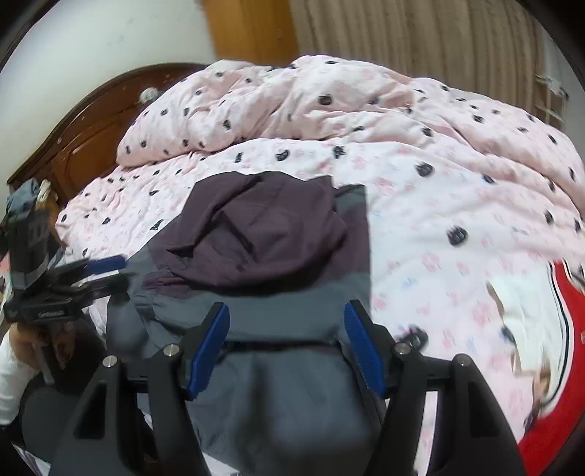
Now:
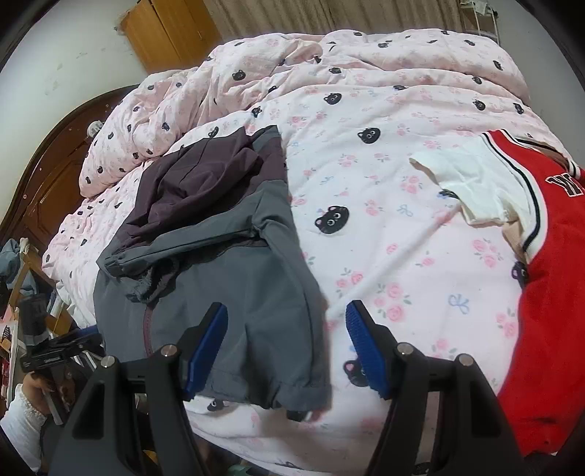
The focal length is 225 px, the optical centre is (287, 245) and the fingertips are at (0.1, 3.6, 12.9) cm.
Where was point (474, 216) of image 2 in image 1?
[520, 367]
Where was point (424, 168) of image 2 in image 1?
[497, 298]
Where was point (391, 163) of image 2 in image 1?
[470, 280]
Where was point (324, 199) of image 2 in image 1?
[404, 311]
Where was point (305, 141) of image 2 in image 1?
[389, 215]
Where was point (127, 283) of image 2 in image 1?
[158, 331]
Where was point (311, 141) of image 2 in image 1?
[397, 219]
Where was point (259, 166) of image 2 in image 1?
[343, 239]
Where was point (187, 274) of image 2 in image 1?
[243, 360]
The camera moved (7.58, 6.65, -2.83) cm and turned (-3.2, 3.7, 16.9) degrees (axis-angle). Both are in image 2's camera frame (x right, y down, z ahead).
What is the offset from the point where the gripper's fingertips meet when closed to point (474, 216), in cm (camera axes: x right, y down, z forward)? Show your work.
Match in image 1: (520, 367)
Lens distortion: too large to triangulate
Depth ≈ 14.3 cm
Right of the camera ≈ 16.2 cm
Down from the camera ≈ -2.5 cm
Offset = (right, down, depth) - fingertips = (16.2, -2.5, 14.3) - (0.1, 3.6, 12.9) = (16.1, -6.1, 1.4) cm
Between the fingers? no
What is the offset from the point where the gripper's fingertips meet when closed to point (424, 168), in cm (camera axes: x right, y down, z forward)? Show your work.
Match in image 1: (497, 298)
Lens distortion: too large to triangulate
Depth ≈ 21.1 cm
Right of the camera ≈ 15.7 cm
Down from the camera ≈ -8.8 cm
Offset = (right, down, depth) - fingertips = (15.7, -8.8, 21.1) - (0.1, 3.6, 12.9) = (15.6, -12.4, 8.2) cm
Between the fingers? no
